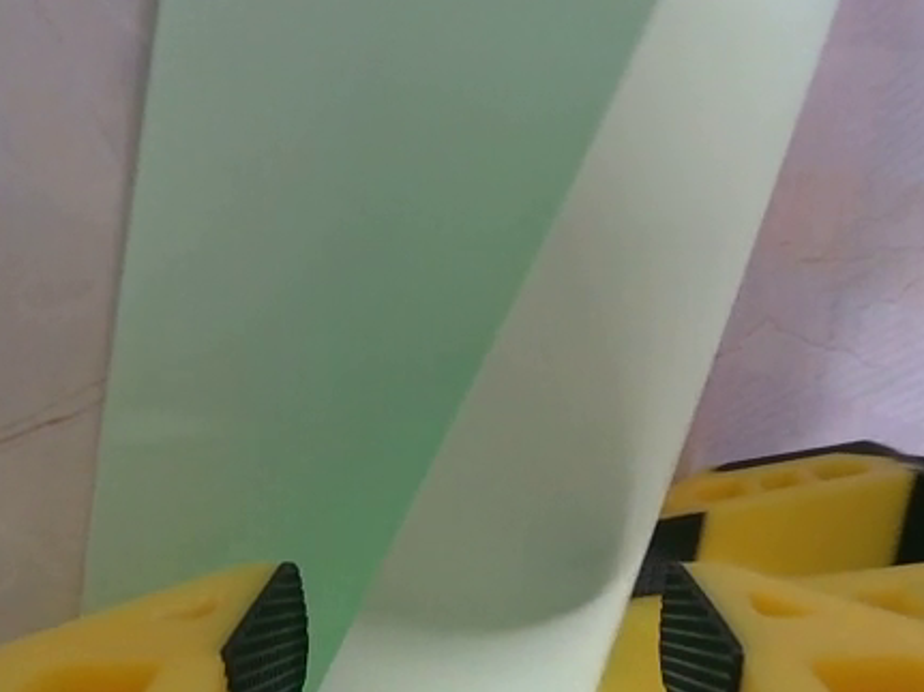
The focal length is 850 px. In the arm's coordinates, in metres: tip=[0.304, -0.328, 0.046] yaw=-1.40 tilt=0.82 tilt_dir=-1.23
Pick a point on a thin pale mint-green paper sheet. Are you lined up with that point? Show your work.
Thin pale mint-green paper sheet: at (389, 50)
Going straight down, the gripper lands at: (334, 514)
Offset right in the picture ≈ 0.011 m
Offset up in the picture ≈ 0.057 m
Picture right, in the arm's axes = (cos(yaw), sin(yaw)) = (cos(-1.40), sin(-1.40)) = (0.170, -0.985)
Picture up, in the arm's axes = (-sin(yaw), cos(yaw)) = (0.985, 0.170)
Move = offset right * picture right + offset up * picture up = 0.011 * (0.170, -0.985) + 0.057 * (0.985, 0.170) = (0.058, -0.001) m
Goal = tip + move = (0.304, -0.328) + (0.058, -0.001) = (0.362, -0.329) m
Length of the move = sqrt(0.058^2 + (-0.001)^2) = 0.058 m
Lined up (within 0.02 m)? 0.058 >= 0.02, so no
